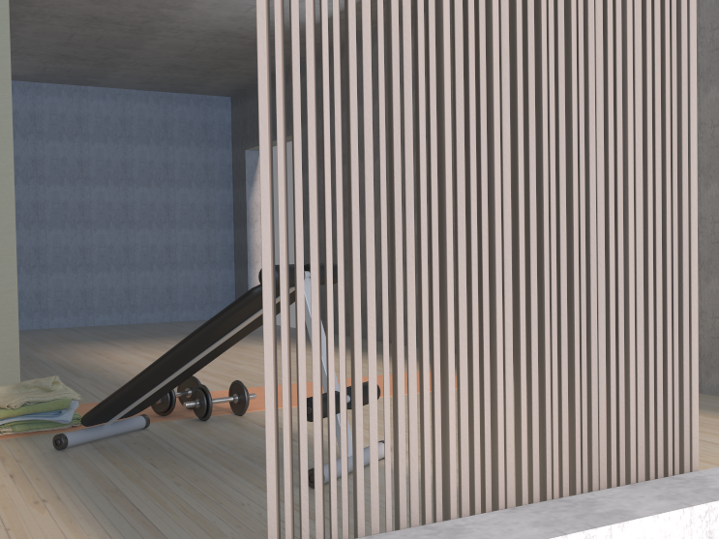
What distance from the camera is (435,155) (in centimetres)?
167

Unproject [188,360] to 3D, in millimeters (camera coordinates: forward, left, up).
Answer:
(3385, 677, -360)

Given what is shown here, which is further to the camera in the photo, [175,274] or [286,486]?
[175,274]

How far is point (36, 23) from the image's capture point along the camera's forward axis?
7234 millimetres

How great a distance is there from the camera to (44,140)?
967cm

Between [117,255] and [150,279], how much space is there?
0.48 m

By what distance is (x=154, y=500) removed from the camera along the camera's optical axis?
2748 millimetres

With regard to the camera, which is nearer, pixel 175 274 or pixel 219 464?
pixel 219 464

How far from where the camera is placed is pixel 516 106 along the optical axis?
5.83 ft

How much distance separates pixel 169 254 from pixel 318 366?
29.9 feet

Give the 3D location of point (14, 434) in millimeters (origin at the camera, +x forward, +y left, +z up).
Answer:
(3827, 1542, -737)

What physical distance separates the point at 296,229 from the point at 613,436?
89 centimetres

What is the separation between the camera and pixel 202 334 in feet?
10.4

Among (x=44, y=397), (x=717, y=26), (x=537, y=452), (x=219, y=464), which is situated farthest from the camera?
(x=717, y=26)

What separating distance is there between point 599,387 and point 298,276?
769 millimetres

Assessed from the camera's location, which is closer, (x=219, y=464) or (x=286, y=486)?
(x=286, y=486)

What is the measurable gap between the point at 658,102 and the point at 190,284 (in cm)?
898

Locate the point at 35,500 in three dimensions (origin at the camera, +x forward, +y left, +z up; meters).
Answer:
(2.77, 1.05, -0.75)

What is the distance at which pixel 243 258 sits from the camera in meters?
10.5

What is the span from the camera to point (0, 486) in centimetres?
296

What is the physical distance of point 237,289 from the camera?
421 inches

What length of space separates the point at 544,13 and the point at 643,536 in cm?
107

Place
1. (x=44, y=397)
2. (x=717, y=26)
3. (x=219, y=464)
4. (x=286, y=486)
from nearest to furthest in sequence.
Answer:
(x=286, y=486)
(x=219, y=464)
(x=44, y=397)
(x=717, y=26)
